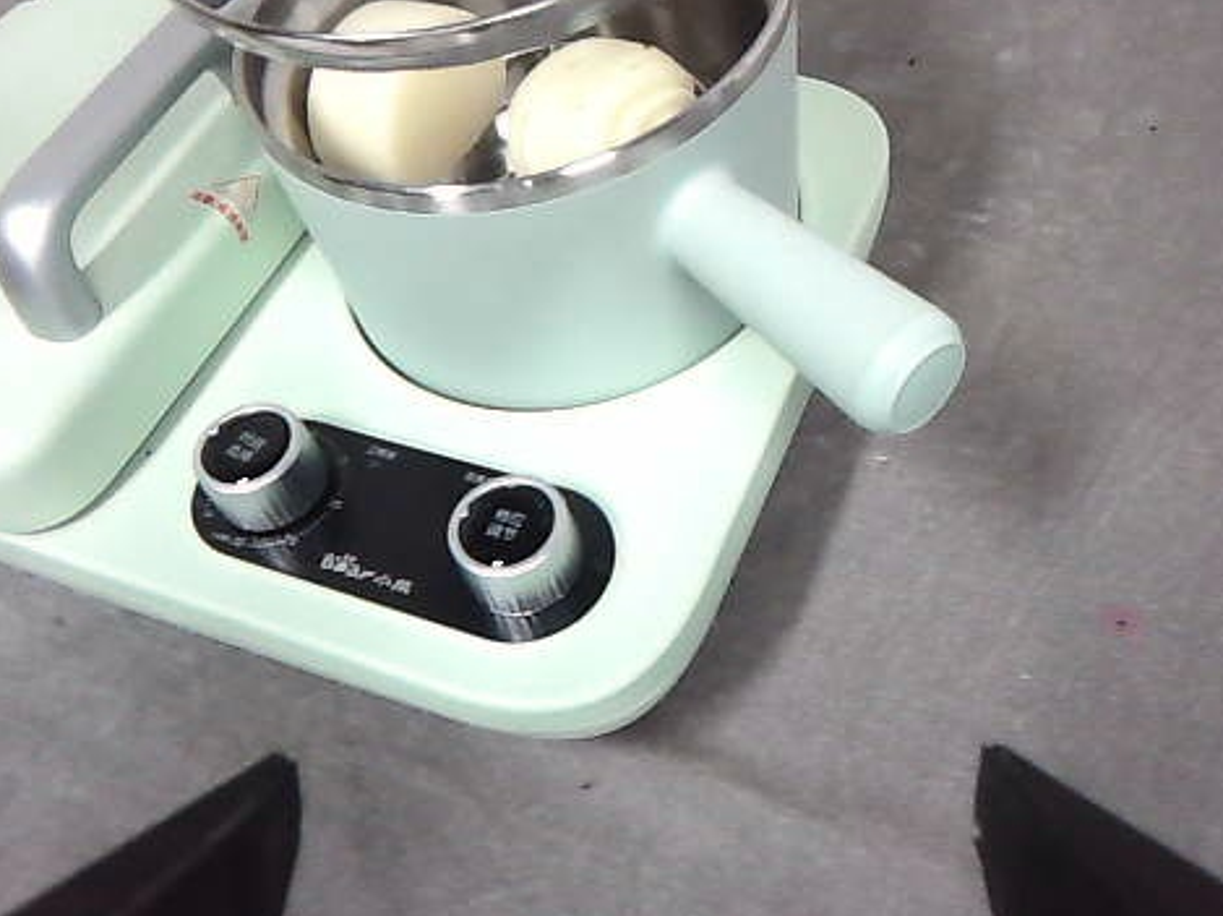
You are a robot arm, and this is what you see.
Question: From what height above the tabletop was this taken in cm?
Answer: Around 32.3cm

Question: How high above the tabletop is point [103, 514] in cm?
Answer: Around 5.5cm

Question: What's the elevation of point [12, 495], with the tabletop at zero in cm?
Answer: Around 7.3cm

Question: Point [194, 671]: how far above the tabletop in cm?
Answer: Around 0.0cm

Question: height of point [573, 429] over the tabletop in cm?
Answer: Around 5.4cm

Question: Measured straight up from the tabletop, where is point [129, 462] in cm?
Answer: Around 5.6cm

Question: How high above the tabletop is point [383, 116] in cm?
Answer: Around 11.6cm

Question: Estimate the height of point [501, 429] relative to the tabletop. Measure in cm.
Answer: Around 5.4cm

